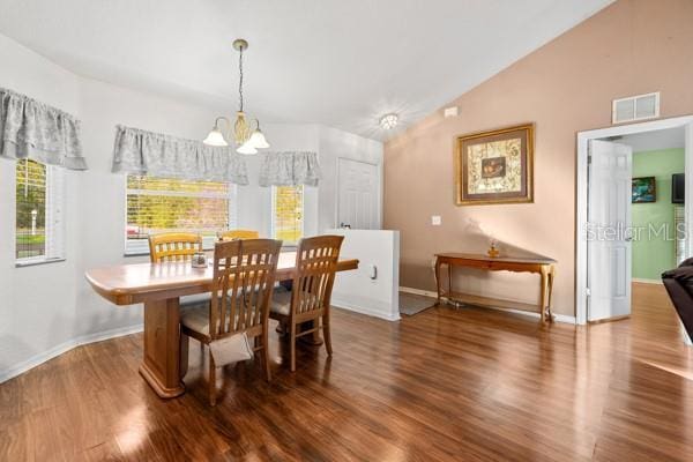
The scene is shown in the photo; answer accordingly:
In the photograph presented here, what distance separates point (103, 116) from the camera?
301 cm

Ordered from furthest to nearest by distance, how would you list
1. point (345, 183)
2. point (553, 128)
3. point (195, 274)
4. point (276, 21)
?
point (345, 183), point (553, 128), point (276, 21), point (195, 274)

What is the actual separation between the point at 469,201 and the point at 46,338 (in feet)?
15.3

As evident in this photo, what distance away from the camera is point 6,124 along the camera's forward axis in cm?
223

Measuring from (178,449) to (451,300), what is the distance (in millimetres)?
3636

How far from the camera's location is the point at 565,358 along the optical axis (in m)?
2.66

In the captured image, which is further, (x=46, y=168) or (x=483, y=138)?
(x=483, y=138)

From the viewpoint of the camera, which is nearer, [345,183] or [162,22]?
[162,22]

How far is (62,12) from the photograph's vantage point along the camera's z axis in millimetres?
2197

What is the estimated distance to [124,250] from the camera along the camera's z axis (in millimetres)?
3186

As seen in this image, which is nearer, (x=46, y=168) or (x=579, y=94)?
(x=46, y=168)

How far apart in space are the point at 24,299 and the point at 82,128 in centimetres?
149

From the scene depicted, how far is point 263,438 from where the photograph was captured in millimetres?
1666

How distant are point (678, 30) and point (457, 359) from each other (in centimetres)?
374

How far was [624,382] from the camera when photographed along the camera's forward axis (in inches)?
88.7

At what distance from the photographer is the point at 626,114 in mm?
3312

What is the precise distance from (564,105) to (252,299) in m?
3.94

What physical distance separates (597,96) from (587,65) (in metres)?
0.38

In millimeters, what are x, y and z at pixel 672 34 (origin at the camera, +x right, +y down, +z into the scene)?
(3127, -1887, 3107)

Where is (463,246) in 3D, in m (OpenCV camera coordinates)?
(1.62, 0.22, 4.48)

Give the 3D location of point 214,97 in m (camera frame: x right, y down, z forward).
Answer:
(-1.42, -1.43, 3.48)

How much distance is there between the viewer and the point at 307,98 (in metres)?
3.83

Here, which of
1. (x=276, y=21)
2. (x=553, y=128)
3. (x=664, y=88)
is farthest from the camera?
(x=553, y=128)
